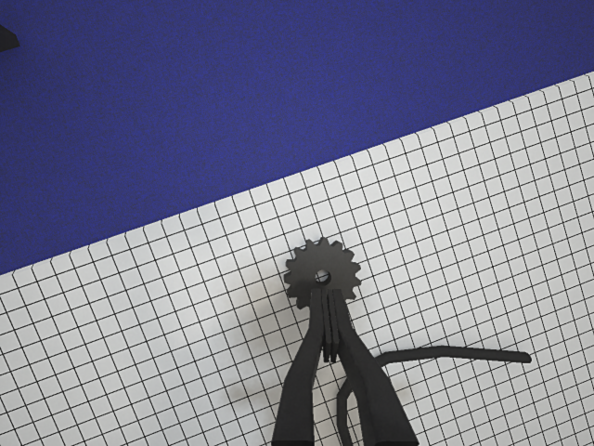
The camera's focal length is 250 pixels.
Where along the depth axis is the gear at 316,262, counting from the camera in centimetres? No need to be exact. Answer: 14
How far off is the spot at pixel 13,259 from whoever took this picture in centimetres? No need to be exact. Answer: 84
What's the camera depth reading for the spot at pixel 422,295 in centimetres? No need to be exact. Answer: 15
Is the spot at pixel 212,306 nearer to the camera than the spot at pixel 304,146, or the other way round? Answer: spot at pixel 212,306
